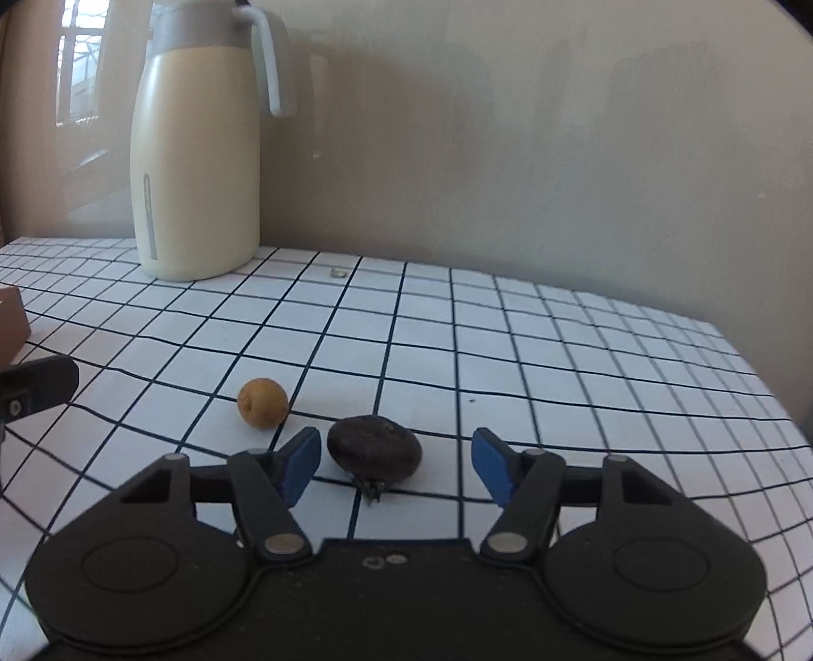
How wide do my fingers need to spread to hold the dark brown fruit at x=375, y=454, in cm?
The dark brown fruit at x=375, y=454 measures 4 centimetres across.
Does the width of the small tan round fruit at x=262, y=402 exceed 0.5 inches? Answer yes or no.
Yes
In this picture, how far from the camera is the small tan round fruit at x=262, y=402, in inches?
The small tan round fruit at x=262, y=402 appears at a camera distance of 7 inches.
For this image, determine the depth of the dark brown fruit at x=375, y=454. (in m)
The dark brown fruit at x=375, y=454 appears at a camera distance of 0.16 metres.
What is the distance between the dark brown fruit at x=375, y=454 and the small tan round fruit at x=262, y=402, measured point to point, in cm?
The Euclidean distance from the dark brown fruit at x=375, y=454 to the small tan round fruit at x=262, y=402 measures 6 centimetres.
